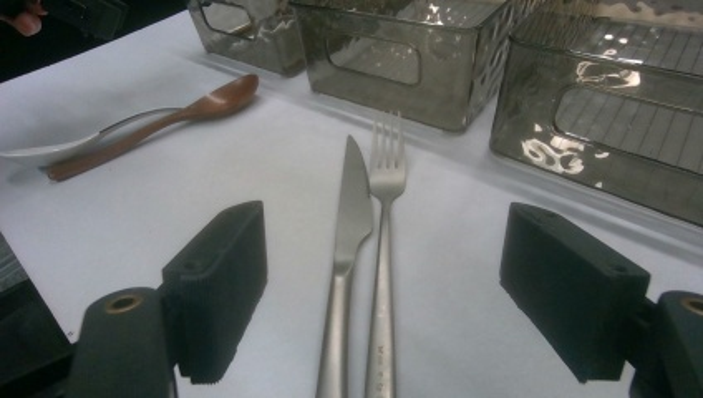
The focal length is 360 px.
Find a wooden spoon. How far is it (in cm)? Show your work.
Location: (232, 95)
Edge pixels: (53, 180), (258, 85)
Span in the image = √((258 − 53)² + (180 − 85)²) = 226 px
Actual span ≈ 17.7 cm
Depth = focal length × actual span / span in the image = 360 × 17.7 / 226 = 28.2 cm
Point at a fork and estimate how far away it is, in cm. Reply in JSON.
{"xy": [387, 178], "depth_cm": 23.9}
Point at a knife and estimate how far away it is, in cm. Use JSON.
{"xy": [355, 214], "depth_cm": 21.8}
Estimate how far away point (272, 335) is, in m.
0.174
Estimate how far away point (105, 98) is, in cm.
36.7
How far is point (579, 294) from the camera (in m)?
0.071
